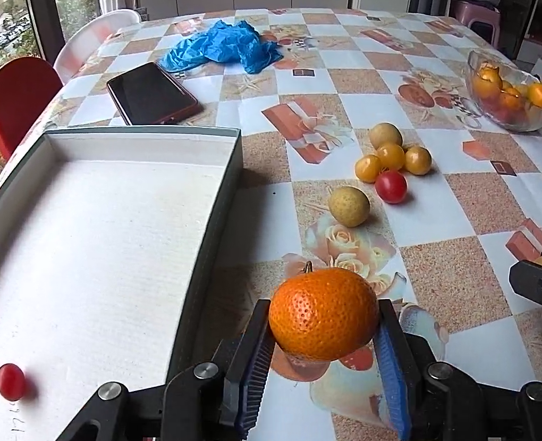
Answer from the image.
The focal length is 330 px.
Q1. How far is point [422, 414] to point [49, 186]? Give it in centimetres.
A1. 32 cm

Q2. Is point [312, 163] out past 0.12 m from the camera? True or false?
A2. True

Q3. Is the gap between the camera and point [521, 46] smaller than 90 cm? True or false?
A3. False

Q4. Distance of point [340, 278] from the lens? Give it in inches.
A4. 4 in

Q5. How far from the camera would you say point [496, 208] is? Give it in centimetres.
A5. 22 cm

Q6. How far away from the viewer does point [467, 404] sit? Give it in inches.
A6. 2 in

